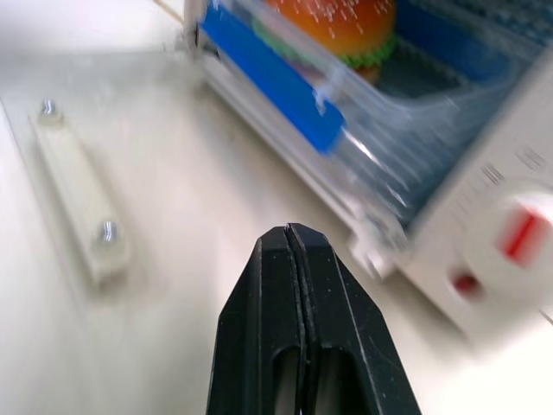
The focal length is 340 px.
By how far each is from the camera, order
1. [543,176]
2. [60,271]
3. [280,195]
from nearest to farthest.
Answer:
[543,176], [60,271], [280,195]

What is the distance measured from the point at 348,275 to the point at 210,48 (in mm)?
266

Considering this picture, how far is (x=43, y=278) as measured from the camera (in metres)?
0.160

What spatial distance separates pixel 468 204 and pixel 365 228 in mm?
51

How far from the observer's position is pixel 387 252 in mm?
177

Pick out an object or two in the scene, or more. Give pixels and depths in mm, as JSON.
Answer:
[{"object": "red knob", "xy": [524, 233], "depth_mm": 127}]

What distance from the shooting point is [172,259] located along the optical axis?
180mm

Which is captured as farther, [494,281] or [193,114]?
[193,114]

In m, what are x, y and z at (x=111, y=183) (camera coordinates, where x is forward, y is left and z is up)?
(0.209, 0.099, 0.014)

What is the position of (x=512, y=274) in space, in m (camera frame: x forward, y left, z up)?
(0.136, -0.097, -0.027)

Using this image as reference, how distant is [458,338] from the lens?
0.175 meters

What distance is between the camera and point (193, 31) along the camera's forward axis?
28.2cm

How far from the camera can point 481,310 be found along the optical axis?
0.156 metres

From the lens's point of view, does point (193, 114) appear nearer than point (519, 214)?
No

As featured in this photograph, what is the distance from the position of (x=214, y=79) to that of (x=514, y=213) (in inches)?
8.46

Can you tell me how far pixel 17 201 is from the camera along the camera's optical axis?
0.188 metres

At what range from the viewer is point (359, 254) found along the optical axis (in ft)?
0.603

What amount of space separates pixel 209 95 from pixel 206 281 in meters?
0.192
